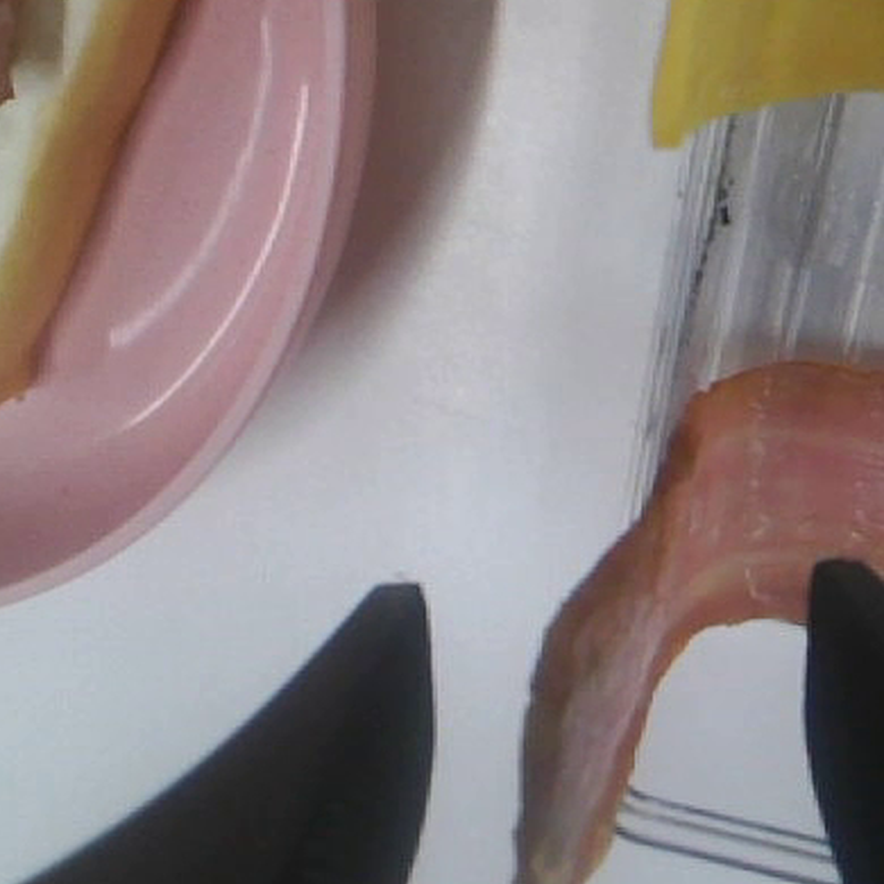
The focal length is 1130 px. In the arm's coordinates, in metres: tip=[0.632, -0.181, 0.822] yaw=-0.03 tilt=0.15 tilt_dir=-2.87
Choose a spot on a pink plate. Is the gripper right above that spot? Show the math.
Pink plate: pixel (216, 311)
Going straight down, the gripper lands at: (599, 654)
Error right in the picture ≈ -0.073 m
Error up in the picture ≈ 0.007 m
Picture right, in the arm's axes = (cos(yaw), sin(yaw)) = (cos(-0.03), sin(-0.03)) = (1.000, -0.030)
Picture up, in the arm's axes = (-sin(yaw), cos(yaw)) = (0.030, 1.000)
Move = error right × picture right + error up × picture up = -0.073 × (1.000, -0.030) + 0.007 × (0.030, 1.000) = (-0.073, 0.009) m
New position = tip + move = (0.632, -0.181) + (-0.073, 0.009) = (0.559, -0.172) m
Distance to move = √((-0.073)² + 0.009²) = 0.074 m
Lined up (within 0.02 m)? 0.074 ≥ 0.02, so no
